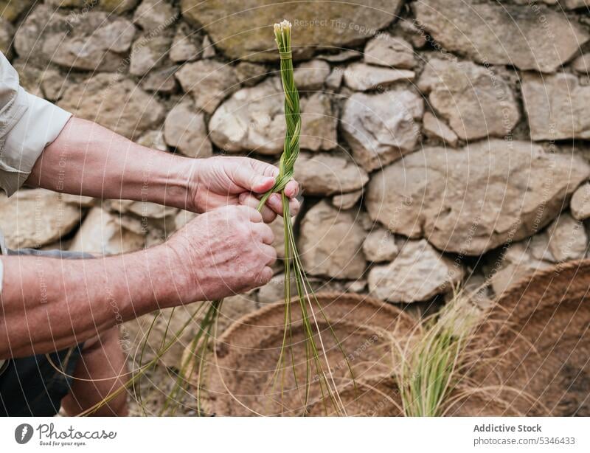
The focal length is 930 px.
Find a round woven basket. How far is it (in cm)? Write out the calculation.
Pixel: (281, 390)
Edge pixels: (192, 379), (414, 322)
Size in the image = √((414 − 192)² + (379 − 322)²) = 229 px
True size ≈ 42.0 cm
Distance = focal length × true size ÷ size in the image = 930 × 42.0 ÷ 229 = 170.6 cm
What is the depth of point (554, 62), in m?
1.64
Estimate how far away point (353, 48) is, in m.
1.70
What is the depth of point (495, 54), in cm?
165.5
